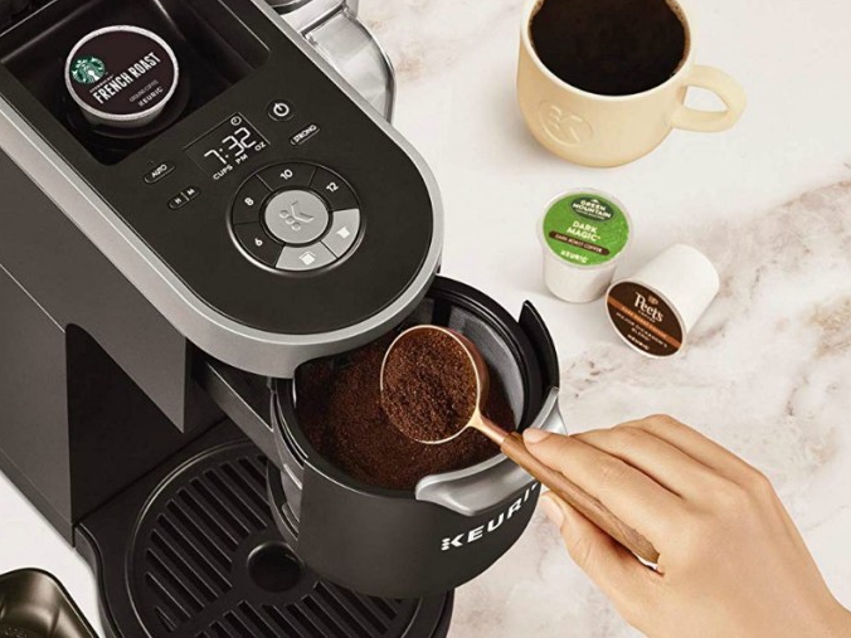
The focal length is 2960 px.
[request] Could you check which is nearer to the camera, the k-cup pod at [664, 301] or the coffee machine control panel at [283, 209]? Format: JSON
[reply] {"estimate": "coffee machine control panel"}
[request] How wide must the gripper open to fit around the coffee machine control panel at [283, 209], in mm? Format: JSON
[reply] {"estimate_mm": 135}
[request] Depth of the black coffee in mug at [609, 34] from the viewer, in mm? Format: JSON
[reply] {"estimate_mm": 1532}
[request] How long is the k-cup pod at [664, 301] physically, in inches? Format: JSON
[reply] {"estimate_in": 2.4}
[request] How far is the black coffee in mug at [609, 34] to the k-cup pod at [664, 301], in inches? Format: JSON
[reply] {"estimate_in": 5.6}
